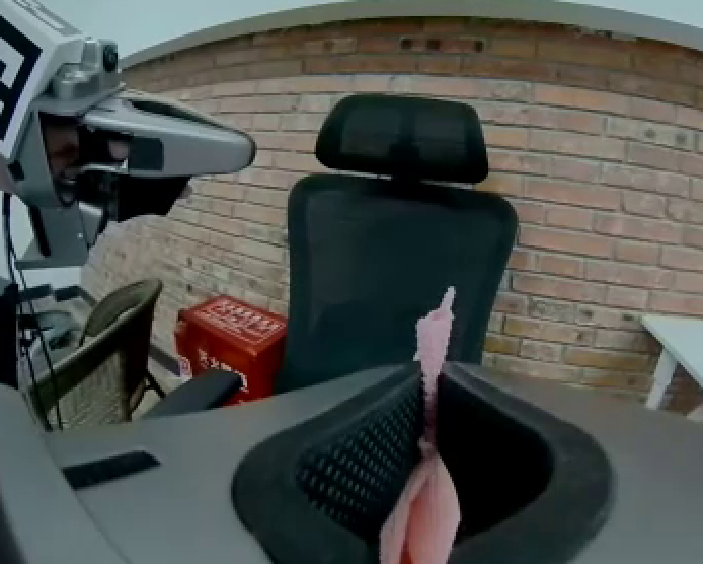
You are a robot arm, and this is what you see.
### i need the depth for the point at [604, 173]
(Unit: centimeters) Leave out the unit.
57.1

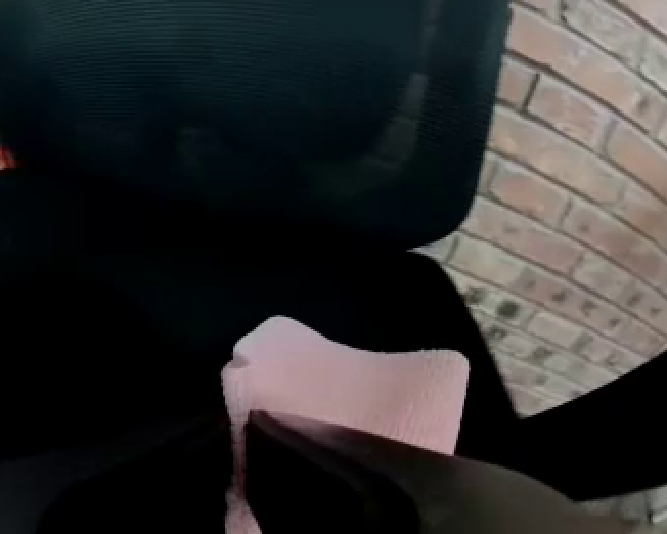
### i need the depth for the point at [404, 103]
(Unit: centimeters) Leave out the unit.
21.8

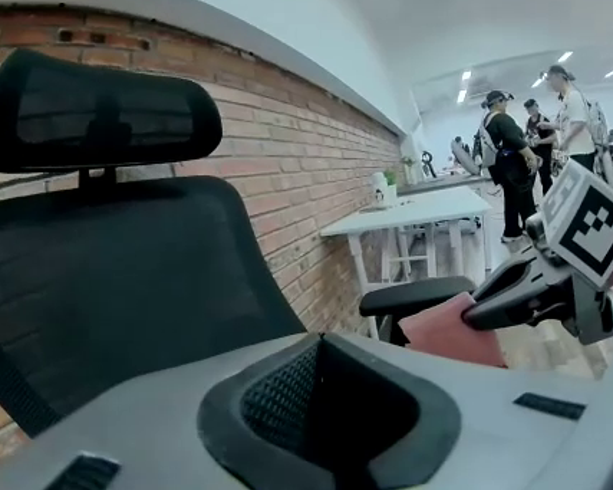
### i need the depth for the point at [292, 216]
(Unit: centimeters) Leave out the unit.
80.9

